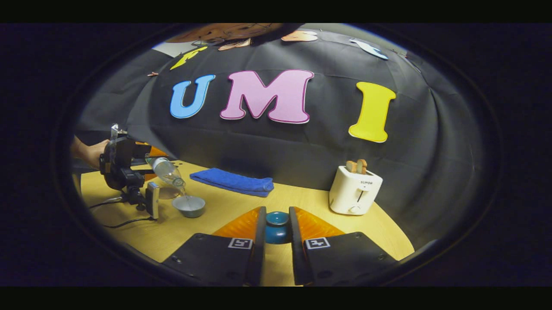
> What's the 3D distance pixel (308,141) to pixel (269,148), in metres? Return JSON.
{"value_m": 0.158}
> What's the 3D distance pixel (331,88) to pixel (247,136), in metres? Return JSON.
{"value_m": 0.417}
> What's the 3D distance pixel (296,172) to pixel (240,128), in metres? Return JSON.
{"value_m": 0.316}
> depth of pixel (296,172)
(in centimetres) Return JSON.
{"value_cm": 54.2}
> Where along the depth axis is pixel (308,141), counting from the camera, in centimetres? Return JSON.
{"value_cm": 47.9}
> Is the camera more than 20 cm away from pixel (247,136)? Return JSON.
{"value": true}
